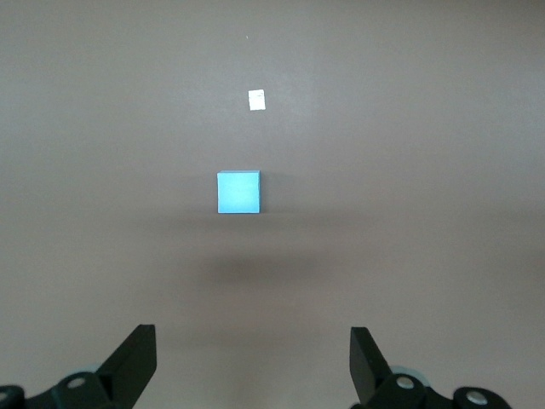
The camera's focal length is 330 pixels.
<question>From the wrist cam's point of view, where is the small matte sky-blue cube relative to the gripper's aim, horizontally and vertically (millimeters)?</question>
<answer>48 mm left and 67 mm up in the gripper frame.</answer>
